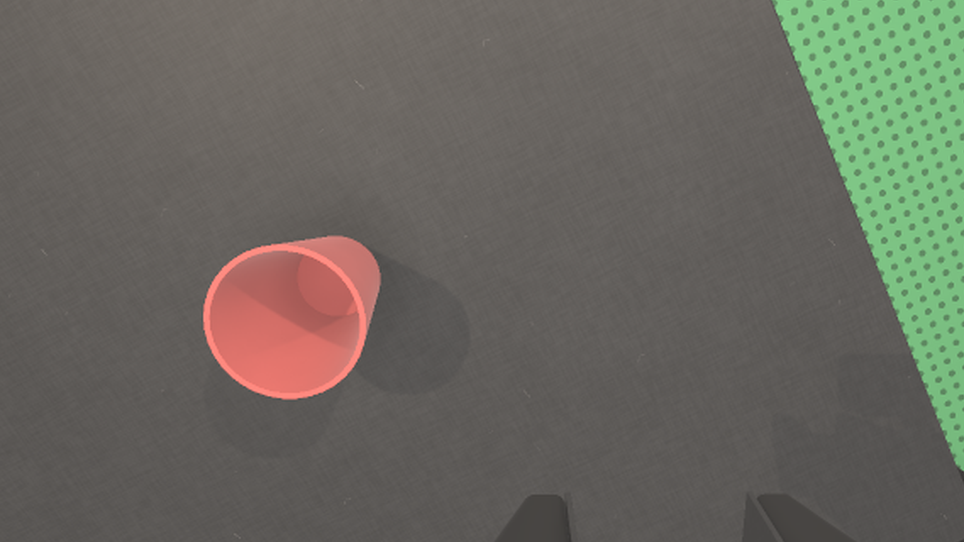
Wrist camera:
<question>From fingertips to the cup seen at (292, 314), what's the distance? Round it. Tell me briefly.</question>
<answer>Something like 14 in.</answer>
<question>You're trying to reach the point at (664, 461). Move left or right? Tell me briefly.</question>
<answer>Going by the photo, right.</answer>
<question>What forward distance along the tool axis separates the fingertips from the point at (664, 461)? Round it. Tell me briefly.</question>
<answer>Looks like 13 in.</answer>
